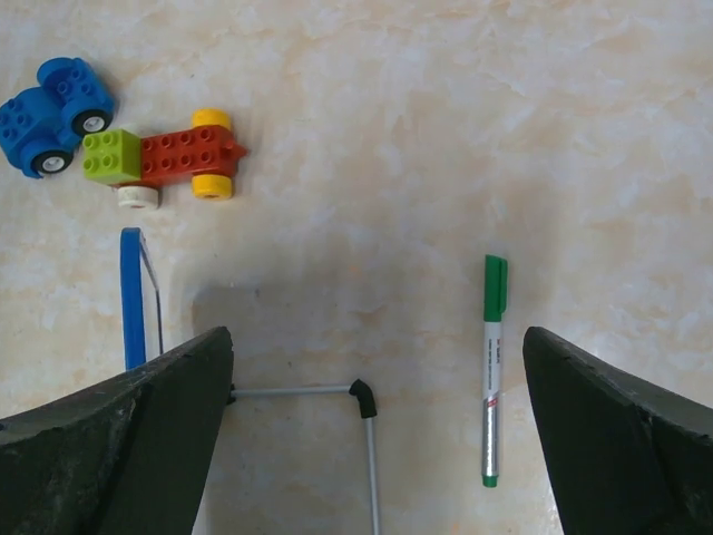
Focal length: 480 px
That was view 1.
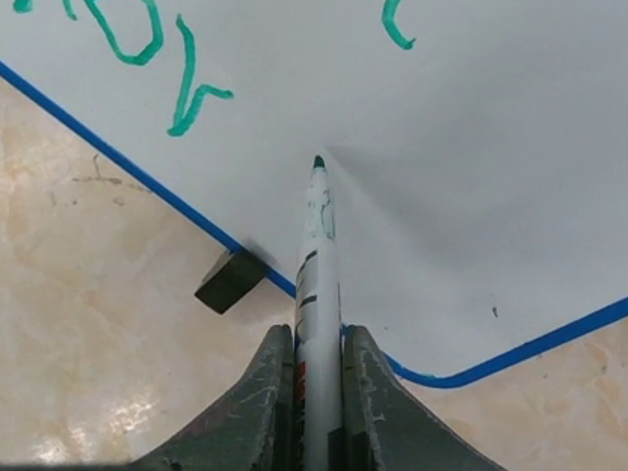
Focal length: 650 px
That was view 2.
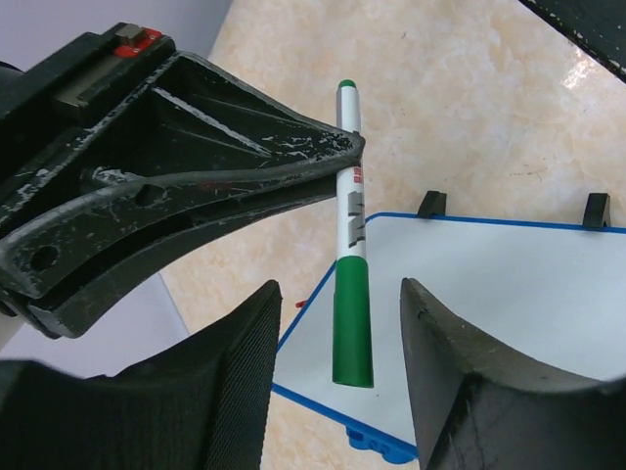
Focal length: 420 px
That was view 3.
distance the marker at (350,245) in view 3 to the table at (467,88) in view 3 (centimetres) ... 32.3
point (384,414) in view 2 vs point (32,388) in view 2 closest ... point (384,414) in view 2
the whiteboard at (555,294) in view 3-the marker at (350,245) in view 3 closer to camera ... marker
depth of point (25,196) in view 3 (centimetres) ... 12.0
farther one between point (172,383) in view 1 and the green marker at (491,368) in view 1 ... green marker at (491,368) in view 1
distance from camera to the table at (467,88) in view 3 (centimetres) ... 39.6
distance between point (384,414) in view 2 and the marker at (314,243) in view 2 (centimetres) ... 6.7
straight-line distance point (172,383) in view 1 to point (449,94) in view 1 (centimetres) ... 27.8
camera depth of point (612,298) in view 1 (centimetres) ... 27.9
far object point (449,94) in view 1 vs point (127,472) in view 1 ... point (449,94) in view 1
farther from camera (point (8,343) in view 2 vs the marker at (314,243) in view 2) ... point (8,343) in view 2
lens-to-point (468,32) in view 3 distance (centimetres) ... 39.0
